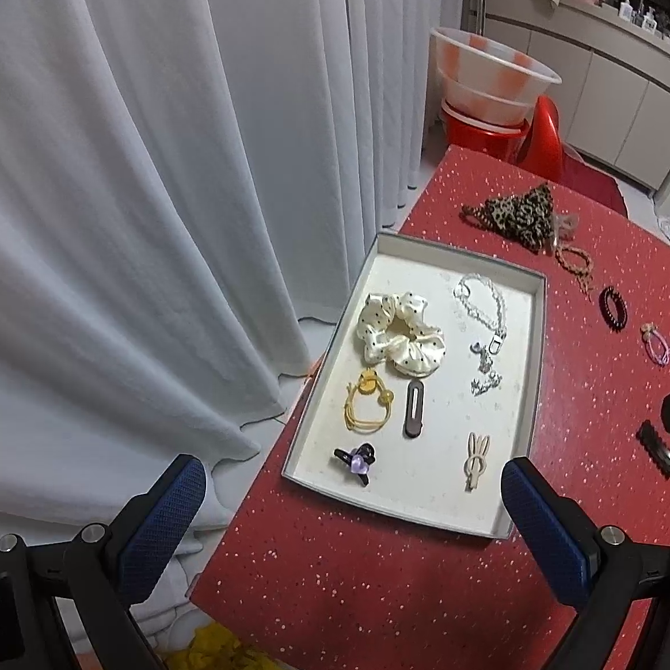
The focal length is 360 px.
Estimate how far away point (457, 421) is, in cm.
33.3
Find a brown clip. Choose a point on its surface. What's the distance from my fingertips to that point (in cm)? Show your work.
Where the fingertips would meet: at (351, 447), depth ~ 13.1 cm
Brown clip: at (414, 408), depth ~ 33.9 cm
Ahead = object depth - fingertip depth = 33.9 - 13.1 = 20.8 cm
Right of the fingertips ~ 6.1 cm
Down from the fingertips ~ 1.7 cm
Distance = sqrt(ahead**2 + right**2 + down**2) = sqrt(20.8**2 + 6.1**2 + 1.7**2) = 21.7 cm
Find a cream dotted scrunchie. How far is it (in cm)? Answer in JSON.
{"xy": [402, 334], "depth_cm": 36.0}
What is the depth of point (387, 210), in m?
1.051
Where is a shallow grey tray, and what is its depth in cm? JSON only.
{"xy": [534, 363], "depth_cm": 33.9}
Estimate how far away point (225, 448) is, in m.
0.762
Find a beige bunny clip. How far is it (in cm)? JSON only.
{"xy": [476, 461], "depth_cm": 31.3}
